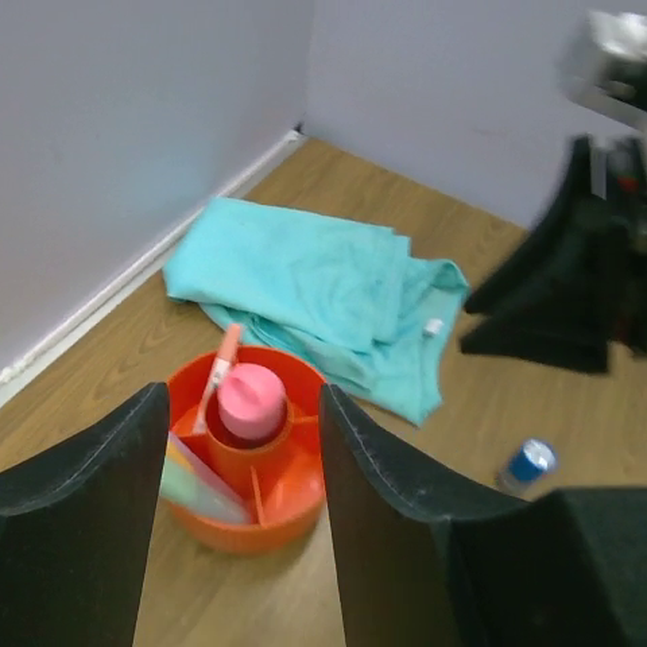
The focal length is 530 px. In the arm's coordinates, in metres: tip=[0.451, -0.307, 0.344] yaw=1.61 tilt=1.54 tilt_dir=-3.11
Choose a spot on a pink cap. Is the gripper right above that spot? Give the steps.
Pink cap: at (251, 394)
Where the gripper would land: (264, 612)
Offset right in the picture ≈ -0.004 m
Offset up in the picture ≈ 0.096 m
Picture right, in the arm's axes = (cos(yaw), sin(yaw)) = (cos(1.61), sin(1.61)) = (-0.039, 0.999)
Picture up, in the arm's axes = (-sin(yaw), cos(yaw)) = (-0.999, -0.039)
Move = offset right * picture right + offset up * picture up = -0.004 * (-0.039, 0.999) + 0.096 * (-0.999, -0.039) = (-0.096, -0.008) m
New position = tip + move = (0.451, -0.307) + (-0.096, -0.008) = (0.355, -0.315) m
Length of the move = sqrt((-0.096)^2 + (-0.008)^2) = 0.096 m
Lined up (within 0.02 m)? 0.096 >= 0.02, so no
